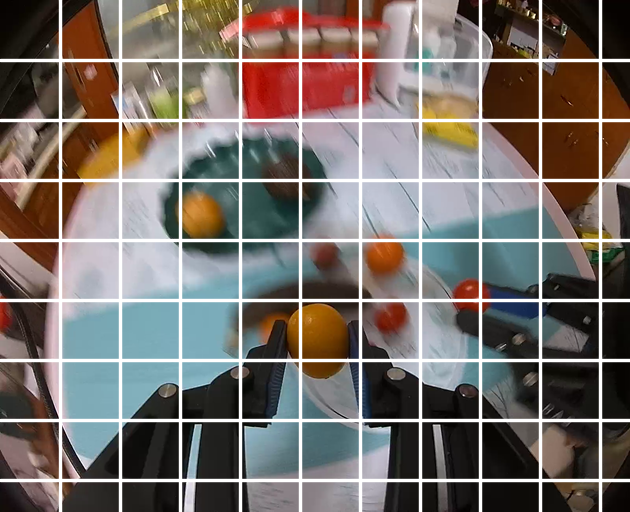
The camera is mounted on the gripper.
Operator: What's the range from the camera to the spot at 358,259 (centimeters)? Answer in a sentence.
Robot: The camera is 28.3 centimeters from the spot at 358,259.
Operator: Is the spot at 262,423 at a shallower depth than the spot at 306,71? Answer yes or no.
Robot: yes
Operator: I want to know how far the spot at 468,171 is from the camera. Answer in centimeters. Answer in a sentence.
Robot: The spot at 468,171 sits about 37.0 centimeters away.
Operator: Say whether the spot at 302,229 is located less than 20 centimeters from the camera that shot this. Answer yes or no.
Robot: no
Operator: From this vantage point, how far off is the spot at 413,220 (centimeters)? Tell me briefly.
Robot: Close to 31.1 centimeters.
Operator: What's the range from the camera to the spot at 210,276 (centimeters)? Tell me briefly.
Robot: Maybe 27.2 centimeters.
